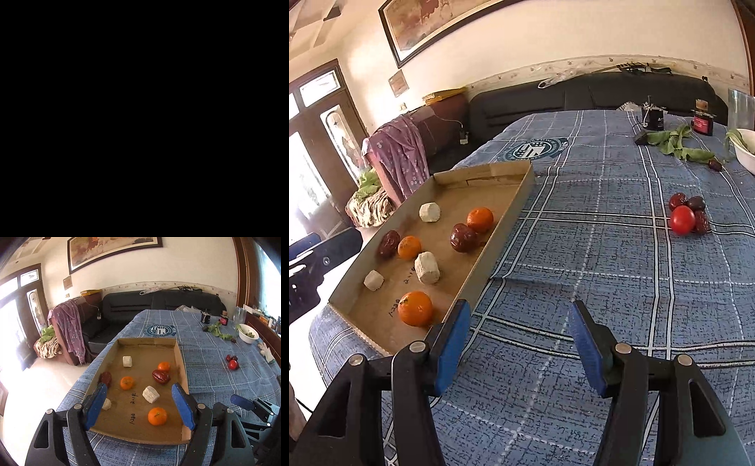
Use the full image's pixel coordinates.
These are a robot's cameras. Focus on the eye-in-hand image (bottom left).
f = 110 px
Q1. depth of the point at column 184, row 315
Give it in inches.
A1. 24.8

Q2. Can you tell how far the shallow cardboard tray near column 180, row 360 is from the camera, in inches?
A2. 10.6

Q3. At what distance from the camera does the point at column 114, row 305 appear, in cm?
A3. 147.0

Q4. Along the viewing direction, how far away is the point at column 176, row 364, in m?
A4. 0.296

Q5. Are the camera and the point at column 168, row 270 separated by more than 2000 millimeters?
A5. Nope.

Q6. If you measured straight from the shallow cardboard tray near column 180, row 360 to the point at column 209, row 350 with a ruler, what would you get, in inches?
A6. 6.4

